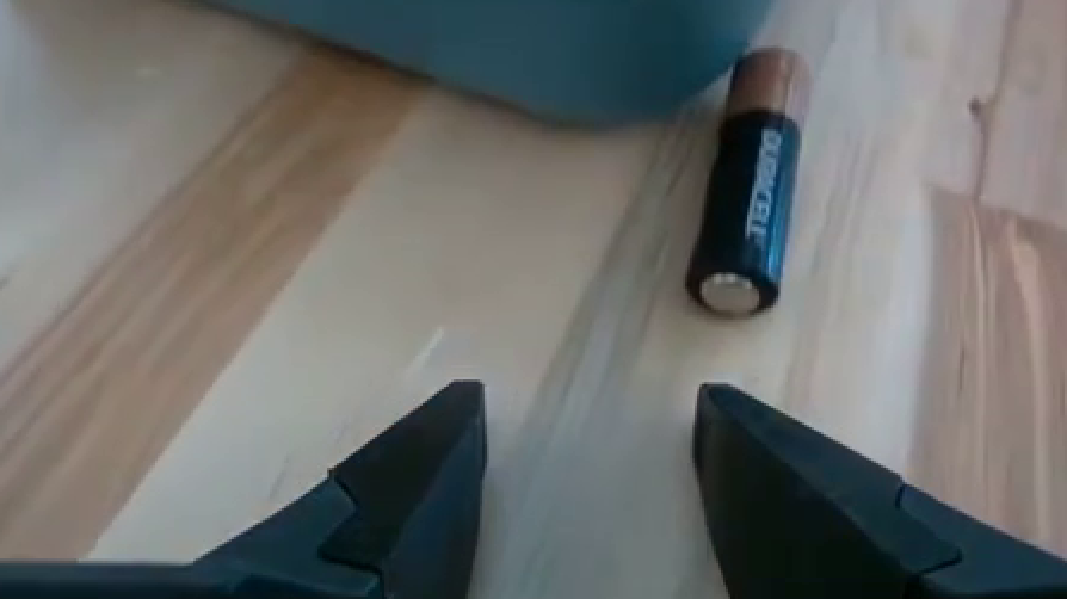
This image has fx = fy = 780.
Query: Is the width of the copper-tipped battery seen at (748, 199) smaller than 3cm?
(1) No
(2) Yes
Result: 2
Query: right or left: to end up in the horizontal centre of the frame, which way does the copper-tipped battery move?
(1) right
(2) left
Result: 2
